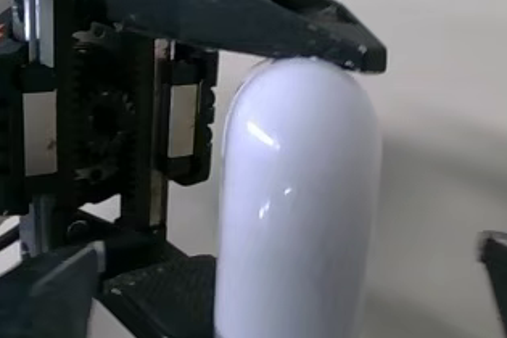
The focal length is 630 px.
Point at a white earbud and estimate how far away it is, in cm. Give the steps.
Location: (300, 132)
Edges: (220, 235), (368, 244)
Size in pixels = √((368 - 220)² + (244 - 235)²) = 148 px
Real size ≈ 2.2 cm
Depth = focal length · real size / size in pixels = 630 · 2.2 / 148 = 9.4 cm
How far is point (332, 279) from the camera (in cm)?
8.9
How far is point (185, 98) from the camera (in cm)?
16.1
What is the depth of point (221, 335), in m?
0.10
